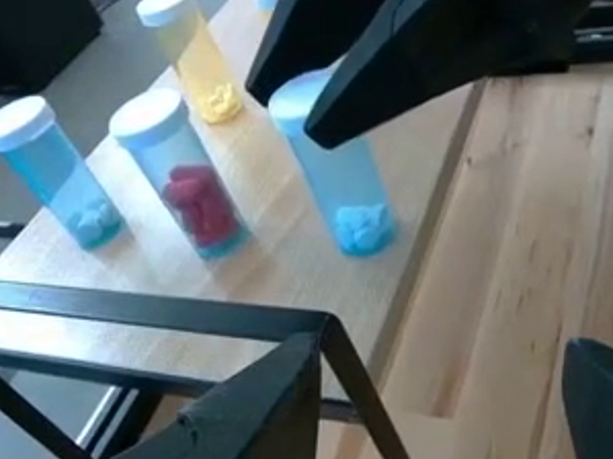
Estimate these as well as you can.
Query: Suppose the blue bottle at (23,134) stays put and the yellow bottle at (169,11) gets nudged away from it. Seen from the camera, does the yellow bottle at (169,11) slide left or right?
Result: right
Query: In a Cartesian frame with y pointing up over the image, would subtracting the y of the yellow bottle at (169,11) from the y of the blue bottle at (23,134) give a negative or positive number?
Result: negative
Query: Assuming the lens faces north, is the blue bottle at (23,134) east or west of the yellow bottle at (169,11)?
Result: west
